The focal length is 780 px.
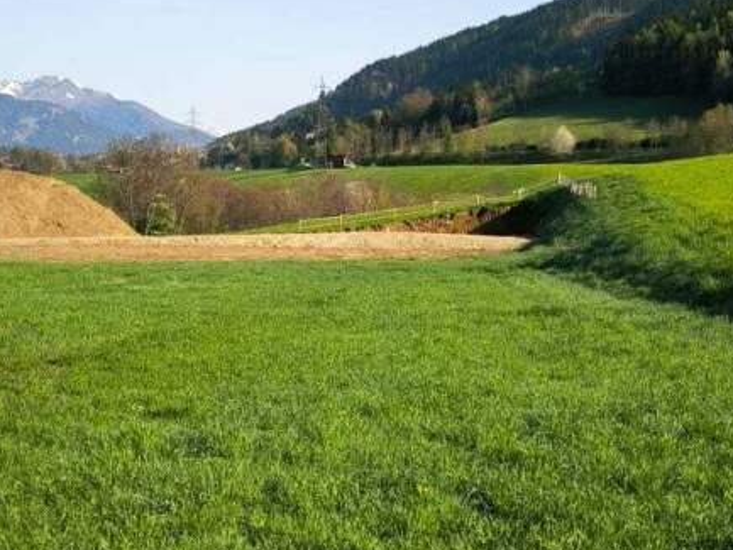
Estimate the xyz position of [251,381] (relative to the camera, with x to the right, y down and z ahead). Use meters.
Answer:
(-1.63, 1.52, 10.98)

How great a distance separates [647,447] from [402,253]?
3656cm

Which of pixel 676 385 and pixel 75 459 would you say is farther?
pixel 676 385

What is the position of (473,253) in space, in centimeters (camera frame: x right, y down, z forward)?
(595, -119, 4347)

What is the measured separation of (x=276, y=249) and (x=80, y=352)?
3250cm

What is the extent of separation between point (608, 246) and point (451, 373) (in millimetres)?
20707

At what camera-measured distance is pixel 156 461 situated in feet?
24.5

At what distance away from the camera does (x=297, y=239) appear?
5054 cm

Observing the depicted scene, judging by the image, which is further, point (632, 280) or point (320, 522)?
point (632, 280)

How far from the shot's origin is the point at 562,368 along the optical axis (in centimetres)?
1174

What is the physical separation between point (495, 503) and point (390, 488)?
94 centimetres

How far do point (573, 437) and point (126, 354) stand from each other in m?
7.89

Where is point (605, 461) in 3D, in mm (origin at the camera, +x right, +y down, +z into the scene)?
(2265, 1769, 7297)

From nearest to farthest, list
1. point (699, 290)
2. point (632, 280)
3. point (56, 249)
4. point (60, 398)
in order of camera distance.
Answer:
point (60, 398) < point (699, 290) < point (632, 280) < point (56, 249)

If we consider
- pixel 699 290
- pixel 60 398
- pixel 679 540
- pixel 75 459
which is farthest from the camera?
pixel 699 290

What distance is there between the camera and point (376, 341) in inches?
553

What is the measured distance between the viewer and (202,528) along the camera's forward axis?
19.2 feet

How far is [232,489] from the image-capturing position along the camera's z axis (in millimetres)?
6643

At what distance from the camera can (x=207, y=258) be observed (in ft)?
135

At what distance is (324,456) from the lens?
7.49 m

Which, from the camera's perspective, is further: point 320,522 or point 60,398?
point 60,398

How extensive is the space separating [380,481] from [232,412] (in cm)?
298

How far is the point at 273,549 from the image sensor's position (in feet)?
17.9
